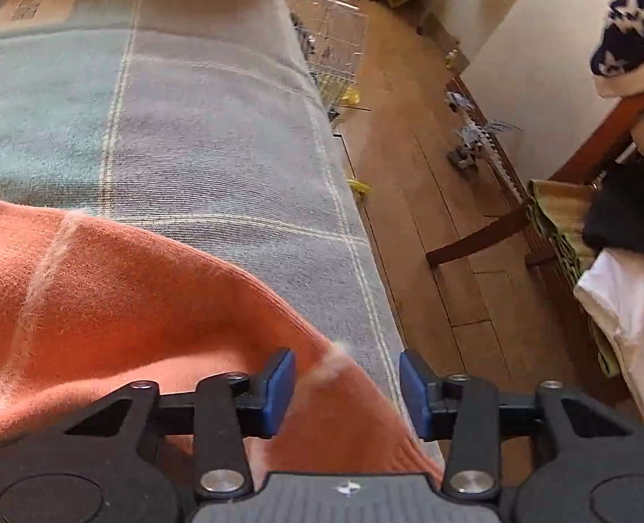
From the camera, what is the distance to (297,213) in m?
0.254

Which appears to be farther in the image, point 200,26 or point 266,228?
point 200,26

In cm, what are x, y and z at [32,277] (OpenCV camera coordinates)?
(-12.0, 0.7, 14.5)

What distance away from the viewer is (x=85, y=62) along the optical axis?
0.780 feet

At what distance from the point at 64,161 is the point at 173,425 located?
180 millimetres

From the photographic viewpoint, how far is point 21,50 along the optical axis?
0.224 meters

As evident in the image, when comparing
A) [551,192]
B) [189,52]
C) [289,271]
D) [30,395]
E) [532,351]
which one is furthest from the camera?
[532,351]

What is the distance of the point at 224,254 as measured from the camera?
0.211 meters

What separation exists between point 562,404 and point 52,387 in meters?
0.168

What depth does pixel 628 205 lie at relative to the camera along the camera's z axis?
0.497 m

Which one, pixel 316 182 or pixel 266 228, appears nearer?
pixel 266 228

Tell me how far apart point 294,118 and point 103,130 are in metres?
0.143

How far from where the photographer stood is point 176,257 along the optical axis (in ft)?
0.572

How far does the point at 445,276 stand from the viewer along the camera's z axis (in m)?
0.936

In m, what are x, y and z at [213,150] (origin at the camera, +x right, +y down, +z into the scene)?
(-0.066, -0.066, 0.243)

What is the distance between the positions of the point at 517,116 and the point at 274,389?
124.6 cm

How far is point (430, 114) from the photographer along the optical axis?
124.7 centimetres

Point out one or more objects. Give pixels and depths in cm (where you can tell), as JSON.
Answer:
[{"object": "chair", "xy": [482, 234], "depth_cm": 77.1}, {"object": "wire basket", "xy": [335, 37]}, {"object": "wooden floor", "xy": [409, 167], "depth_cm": 107.7}]
